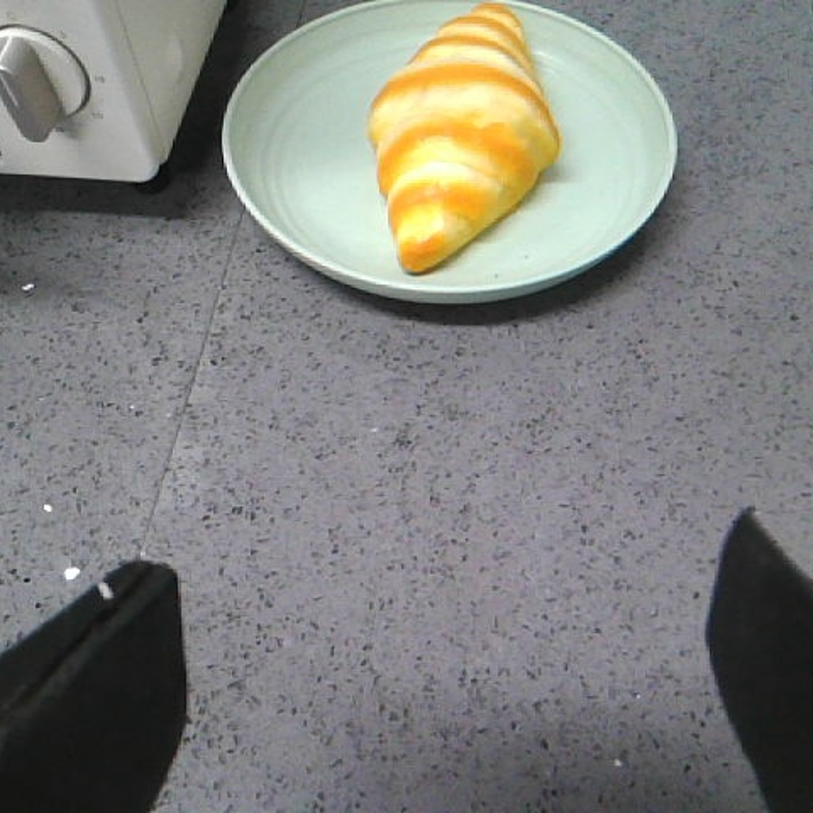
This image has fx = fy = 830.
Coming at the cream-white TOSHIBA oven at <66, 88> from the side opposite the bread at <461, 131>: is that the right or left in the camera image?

left

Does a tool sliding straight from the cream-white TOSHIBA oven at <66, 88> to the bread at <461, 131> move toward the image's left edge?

no

